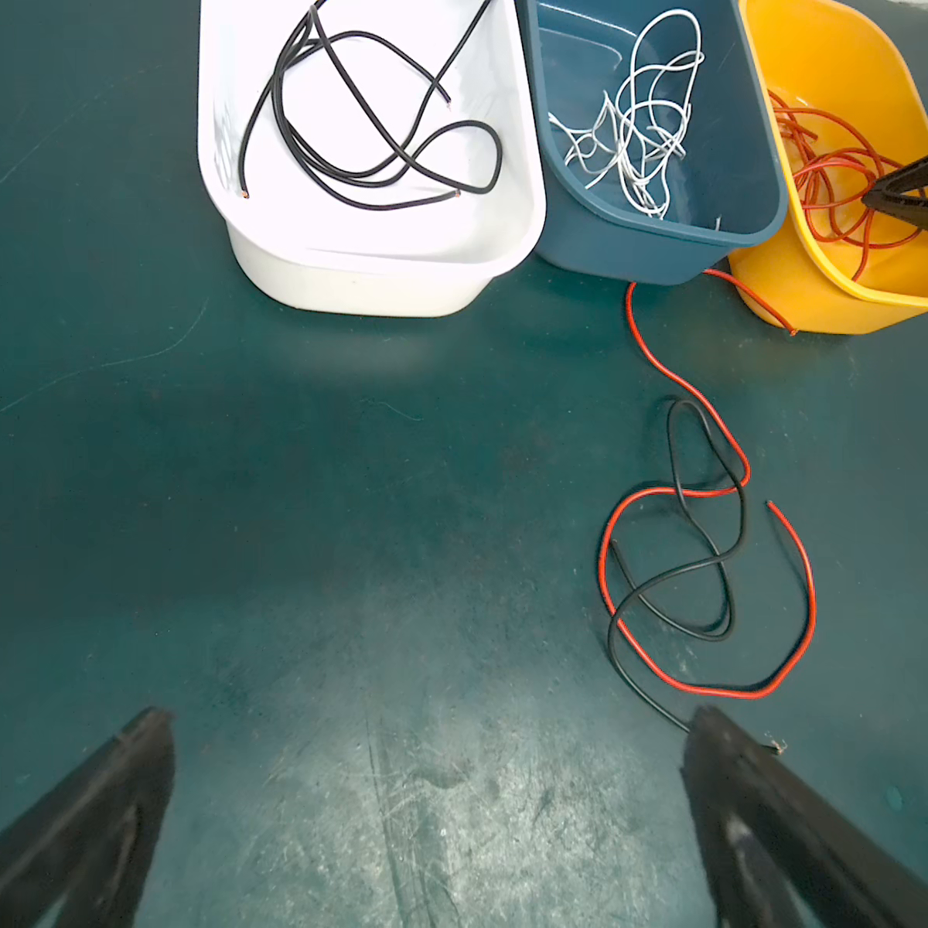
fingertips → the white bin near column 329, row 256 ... 0.187 m
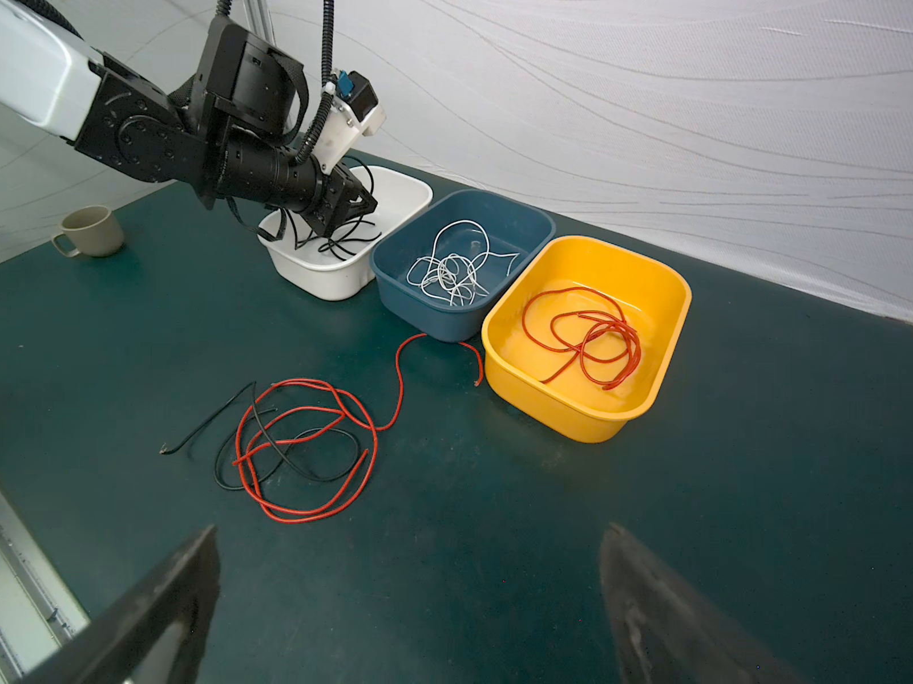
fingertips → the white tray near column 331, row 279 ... 0.408 m
